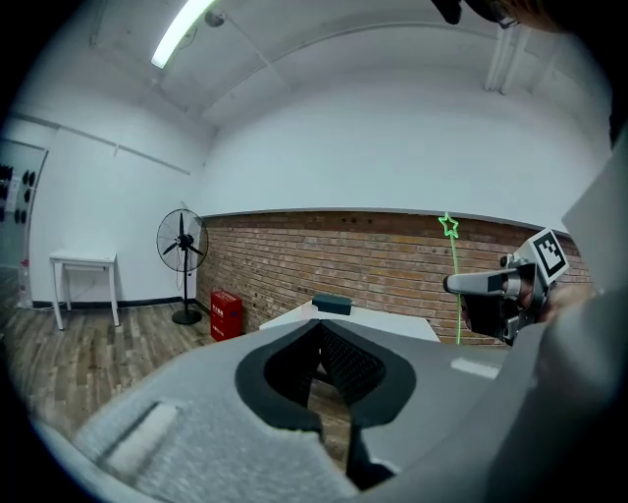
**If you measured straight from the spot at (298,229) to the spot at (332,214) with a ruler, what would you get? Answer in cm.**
roughly 31.5 cm

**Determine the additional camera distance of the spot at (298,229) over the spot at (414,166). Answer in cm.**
roughly 48.6 cm

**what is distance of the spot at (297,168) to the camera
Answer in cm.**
roughly 114.3 cm

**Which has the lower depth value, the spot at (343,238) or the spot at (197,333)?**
the spot at (343,238)

